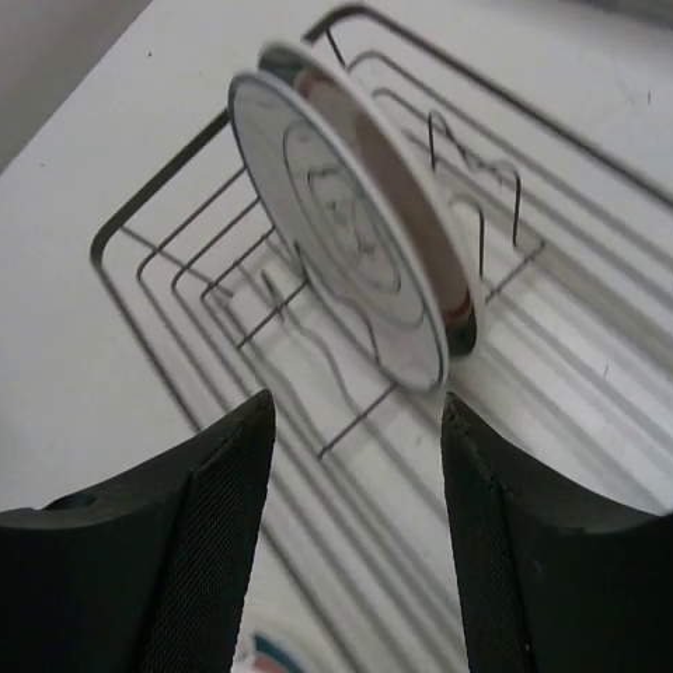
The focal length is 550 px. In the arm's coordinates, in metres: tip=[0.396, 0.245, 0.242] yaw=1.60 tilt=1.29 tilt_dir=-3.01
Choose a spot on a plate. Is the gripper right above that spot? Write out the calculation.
Plate: pixel (352, 112)
Spot straight below the gripper: (481, 496)
Gap right in the image ≈ -0.016 m
Gap up in the image ≈ 0.138 m
Image right, in the arm's axes = (cos(yaw), sin(yaw)) = (cos(1.60), sin(1.60)) = (-0.029, 1.000)
Image up, in the arm's axes = (-sin(yaw), cos(yaw)) = (-1.000, -0.029)
Move = gap right × image right + gap up × image up = -0.016 × (-0.029, 1.000) + 0.138 × (-1.000, -0.029) = (-0.138, -0.020) m
Goal = tip + move = (0.396, 0.245) + (-0.138, -0.020) = (0.258, 0.225) m
Distance to move = √((-0.138)² + (-0.020)²) = 0.139 m
Lined up (within 0.02 m)? 0.139 ≥ 0.02, so no
